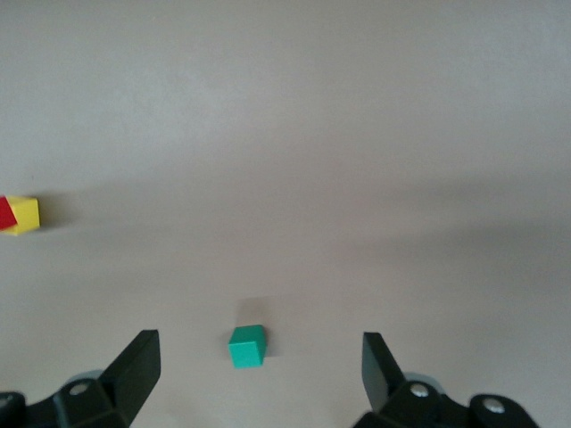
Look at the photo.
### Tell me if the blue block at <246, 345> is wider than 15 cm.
no

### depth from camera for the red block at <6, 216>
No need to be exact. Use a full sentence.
From where the picture was taken, the red block at <6, 216> is about 53 cm away.

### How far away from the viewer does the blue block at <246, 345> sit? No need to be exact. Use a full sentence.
The blue block at <246, 345> lies at roughly 56 cm from the camera.

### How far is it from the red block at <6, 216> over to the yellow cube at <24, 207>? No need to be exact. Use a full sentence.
The Euclidean distance from the red block at <6, 216> to the yellow cube at <24, 207> measures 3 cm.

